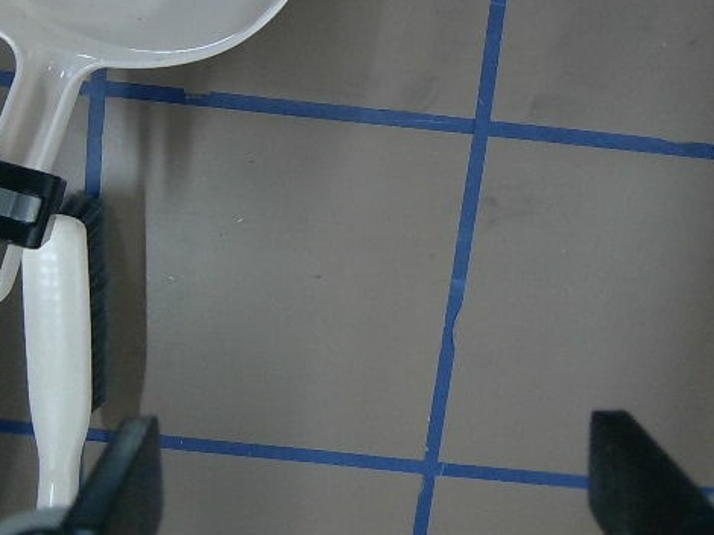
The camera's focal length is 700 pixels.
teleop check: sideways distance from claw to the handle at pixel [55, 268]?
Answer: It's 16.7 centimetres to the left.
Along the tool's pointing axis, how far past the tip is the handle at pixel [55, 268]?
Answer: Estimated 24.7 centimetres.
